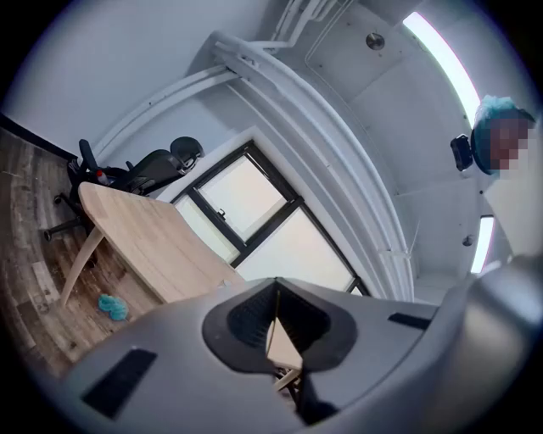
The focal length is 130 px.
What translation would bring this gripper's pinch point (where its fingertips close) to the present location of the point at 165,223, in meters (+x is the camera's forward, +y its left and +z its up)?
(0.431, 0.554, 0.012)

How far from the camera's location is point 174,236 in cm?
54.7

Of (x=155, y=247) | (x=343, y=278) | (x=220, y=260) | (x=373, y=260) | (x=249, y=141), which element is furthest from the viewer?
(x=343, y=278)

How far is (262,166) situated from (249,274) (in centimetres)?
121.8

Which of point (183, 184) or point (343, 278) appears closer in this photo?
point (183, 184)

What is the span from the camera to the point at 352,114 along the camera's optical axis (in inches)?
52.10

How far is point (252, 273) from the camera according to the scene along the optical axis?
1346 mm

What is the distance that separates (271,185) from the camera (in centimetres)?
145.8

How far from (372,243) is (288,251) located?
109.1 centimetres

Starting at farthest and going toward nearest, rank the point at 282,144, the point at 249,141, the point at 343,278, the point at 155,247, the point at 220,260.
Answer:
the point at 343,278 → the point at 249,141 → the point at 282,144 → the point at 220,260 → the point at 155,247

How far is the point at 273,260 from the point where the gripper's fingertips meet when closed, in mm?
1396

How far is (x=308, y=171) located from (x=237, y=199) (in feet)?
2.617

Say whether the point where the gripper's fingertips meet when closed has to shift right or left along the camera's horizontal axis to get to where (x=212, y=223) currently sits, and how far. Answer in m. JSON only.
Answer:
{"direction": "left", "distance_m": 0.612}

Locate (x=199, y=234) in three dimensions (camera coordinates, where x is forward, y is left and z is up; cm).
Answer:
(120.4, 74.1, -19.7)

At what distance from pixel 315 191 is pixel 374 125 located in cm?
145.0

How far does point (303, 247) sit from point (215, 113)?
178.0 cm

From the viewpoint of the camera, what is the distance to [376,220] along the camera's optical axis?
3.554 feet

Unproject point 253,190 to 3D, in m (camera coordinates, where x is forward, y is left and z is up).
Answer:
(1.400, 0.211, 0.278)

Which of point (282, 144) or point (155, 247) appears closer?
point (155, 247)

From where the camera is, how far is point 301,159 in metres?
1.241

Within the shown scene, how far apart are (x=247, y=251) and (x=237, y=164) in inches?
37.84

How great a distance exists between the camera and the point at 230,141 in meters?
1.054

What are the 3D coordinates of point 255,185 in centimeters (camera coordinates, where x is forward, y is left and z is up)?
(141.1, 18.5, 33.9)

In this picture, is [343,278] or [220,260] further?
[343,278]

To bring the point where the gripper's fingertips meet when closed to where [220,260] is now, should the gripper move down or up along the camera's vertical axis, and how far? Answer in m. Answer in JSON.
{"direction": "down", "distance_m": 0.287}

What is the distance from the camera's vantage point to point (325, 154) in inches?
39.99

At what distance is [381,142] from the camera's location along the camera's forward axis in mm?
1365
